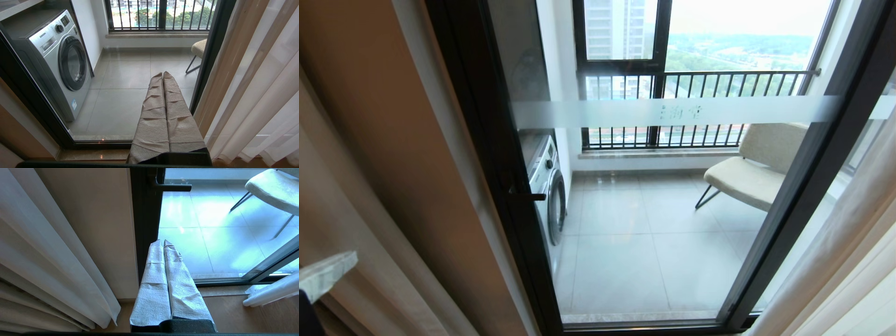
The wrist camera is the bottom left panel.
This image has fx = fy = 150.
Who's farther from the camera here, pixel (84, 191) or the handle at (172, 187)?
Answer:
handle at (172, 187)
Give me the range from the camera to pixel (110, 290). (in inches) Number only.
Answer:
33.7
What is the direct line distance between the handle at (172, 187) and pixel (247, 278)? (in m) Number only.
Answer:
1.289
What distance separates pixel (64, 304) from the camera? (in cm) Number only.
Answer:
73.8
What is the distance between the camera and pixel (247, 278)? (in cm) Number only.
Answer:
138.0
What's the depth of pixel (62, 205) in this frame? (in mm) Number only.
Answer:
425
